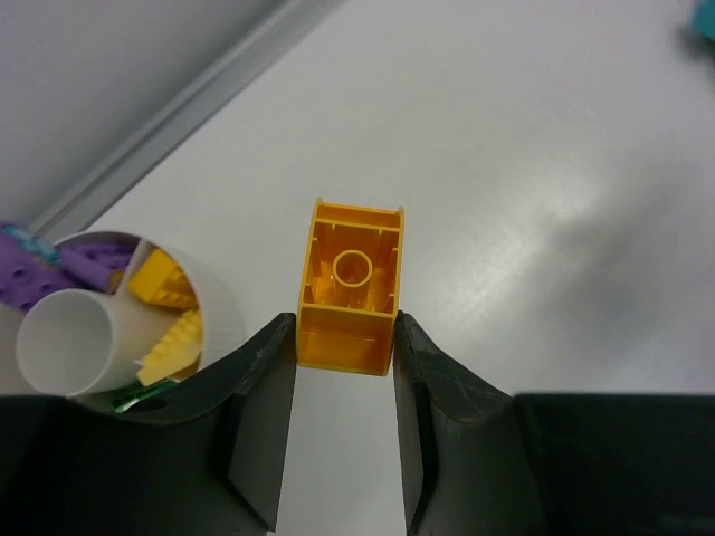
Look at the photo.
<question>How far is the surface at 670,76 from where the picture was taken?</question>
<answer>36.3 centimeters</answer>
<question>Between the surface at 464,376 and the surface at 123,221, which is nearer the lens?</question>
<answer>The surface at 464,376</answer>
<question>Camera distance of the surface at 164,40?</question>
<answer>39.5 centimeters</answer>
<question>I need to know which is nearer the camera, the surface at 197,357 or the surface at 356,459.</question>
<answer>The surface at 197,357</answer>
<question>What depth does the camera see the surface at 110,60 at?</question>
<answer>37.3 centimeters</answer>
